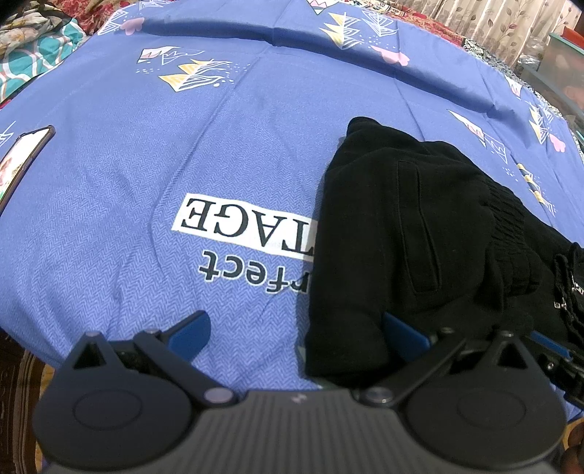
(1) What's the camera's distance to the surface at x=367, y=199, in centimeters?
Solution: 16.8
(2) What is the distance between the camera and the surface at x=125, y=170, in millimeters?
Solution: 181
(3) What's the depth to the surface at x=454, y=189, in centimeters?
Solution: 17.2
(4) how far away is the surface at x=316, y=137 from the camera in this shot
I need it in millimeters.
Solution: 252
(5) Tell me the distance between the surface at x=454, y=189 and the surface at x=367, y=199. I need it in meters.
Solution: 0.071
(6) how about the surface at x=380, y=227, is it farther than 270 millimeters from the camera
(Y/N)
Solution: N
